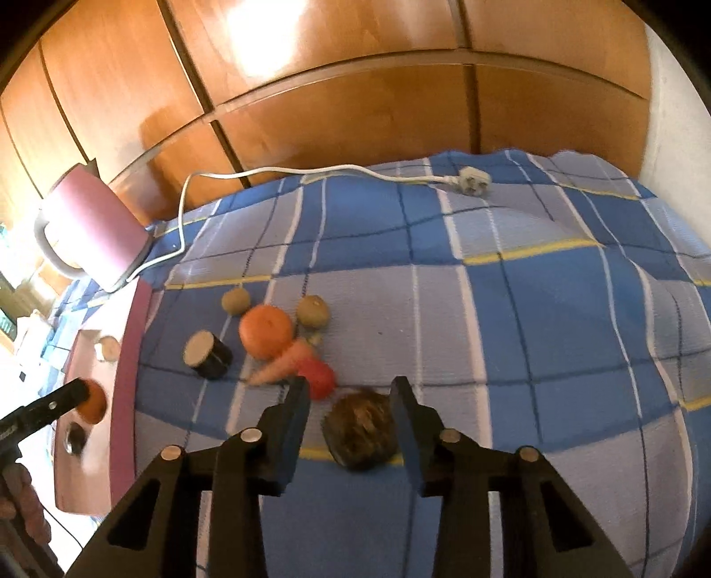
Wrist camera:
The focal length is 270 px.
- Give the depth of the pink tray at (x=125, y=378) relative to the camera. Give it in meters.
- 0.198 m
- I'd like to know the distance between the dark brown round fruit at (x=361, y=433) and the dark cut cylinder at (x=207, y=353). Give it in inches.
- 5.2 in
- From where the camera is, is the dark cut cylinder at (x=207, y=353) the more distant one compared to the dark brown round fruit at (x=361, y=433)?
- Yes
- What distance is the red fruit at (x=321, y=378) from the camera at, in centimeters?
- 16.5 cm
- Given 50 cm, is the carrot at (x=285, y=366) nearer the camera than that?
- Yes
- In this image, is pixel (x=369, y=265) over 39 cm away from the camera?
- No
